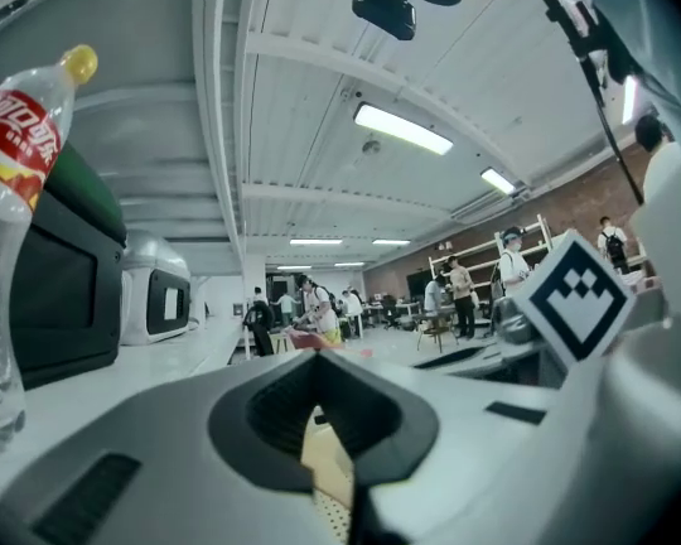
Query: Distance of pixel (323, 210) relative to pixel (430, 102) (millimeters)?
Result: 2573
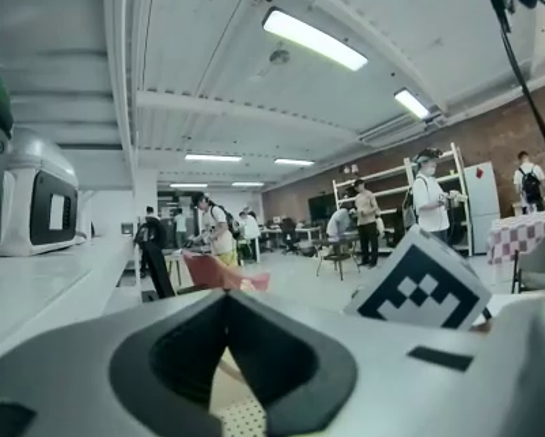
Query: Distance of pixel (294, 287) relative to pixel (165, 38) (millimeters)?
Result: 3657
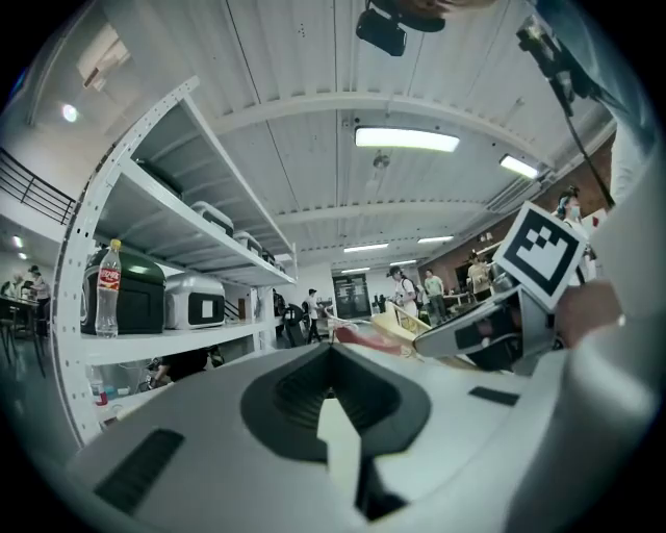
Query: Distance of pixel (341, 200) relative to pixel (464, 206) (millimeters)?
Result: 2944
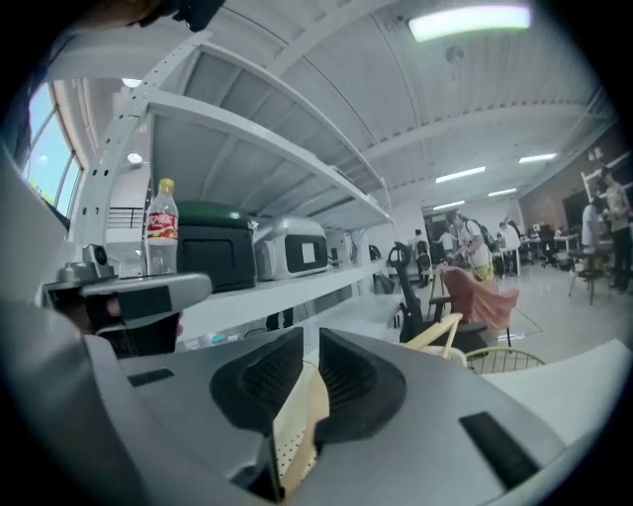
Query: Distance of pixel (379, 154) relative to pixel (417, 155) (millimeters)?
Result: 1033
